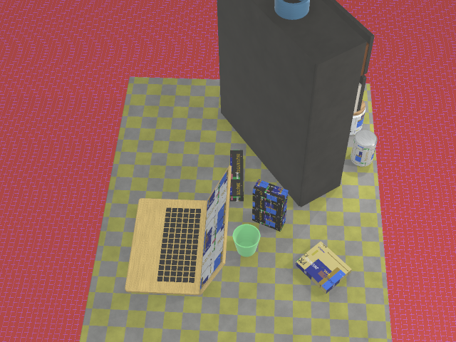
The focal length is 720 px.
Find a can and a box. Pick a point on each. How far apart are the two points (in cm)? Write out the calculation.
Can: at (363, 147), depth ≈ 231.8 cm
Box: at (269, 204), depth ≈ 216.5 cm
Gap in the image plane ≈ 35.8 cm
Depth gap = 231.8 - 216.5 = 15.3 cm
Straight-line distance = √(gap in the image plane² + depth gap²) = √(35.8² + 15.3²) = 38.9 cm
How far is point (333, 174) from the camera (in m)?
2.276
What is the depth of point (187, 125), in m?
2.523
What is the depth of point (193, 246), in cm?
221.2
